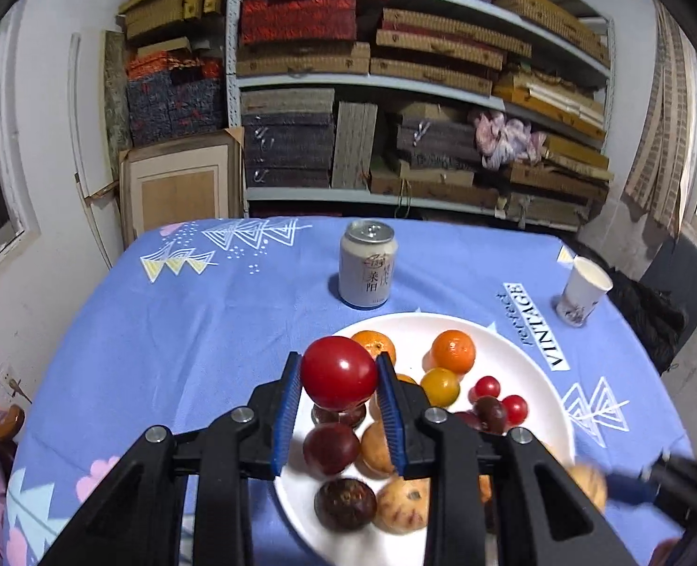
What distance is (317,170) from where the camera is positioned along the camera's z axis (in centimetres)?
121.4

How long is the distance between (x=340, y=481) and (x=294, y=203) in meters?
1.293

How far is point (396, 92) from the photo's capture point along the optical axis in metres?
1.057

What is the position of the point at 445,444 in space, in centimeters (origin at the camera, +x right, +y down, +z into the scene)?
(2.6, 4.2, 6.5)

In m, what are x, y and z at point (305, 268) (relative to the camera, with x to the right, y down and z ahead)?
(-0.060, -0.020, 0.401)

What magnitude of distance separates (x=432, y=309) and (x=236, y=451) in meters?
0.321

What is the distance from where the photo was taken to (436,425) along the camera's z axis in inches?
2.83

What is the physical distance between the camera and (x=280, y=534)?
5.73 inches

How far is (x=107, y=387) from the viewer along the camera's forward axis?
213mm

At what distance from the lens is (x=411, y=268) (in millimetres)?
409

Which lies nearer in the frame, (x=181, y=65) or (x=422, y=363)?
(x=422, y=363)

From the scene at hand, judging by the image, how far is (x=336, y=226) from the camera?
48.4 centimetres

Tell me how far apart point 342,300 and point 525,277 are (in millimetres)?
317

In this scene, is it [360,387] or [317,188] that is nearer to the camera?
[360,387]

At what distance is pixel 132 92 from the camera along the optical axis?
893 millimetres

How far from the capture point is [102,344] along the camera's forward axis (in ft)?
0.828

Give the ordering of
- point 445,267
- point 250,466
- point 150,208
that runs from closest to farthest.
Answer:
point 250,466, point 445,267, point 150,208

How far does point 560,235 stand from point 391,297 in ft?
4.752

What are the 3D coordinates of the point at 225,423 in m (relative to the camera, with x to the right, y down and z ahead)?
(-0.036, 0.041, 0.072)

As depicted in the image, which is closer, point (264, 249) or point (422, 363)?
point (422, 363)

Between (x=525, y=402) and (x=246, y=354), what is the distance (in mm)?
277

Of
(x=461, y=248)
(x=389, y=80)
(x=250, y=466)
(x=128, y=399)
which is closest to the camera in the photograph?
(x=250, y=466)

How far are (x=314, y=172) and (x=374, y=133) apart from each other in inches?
12.51
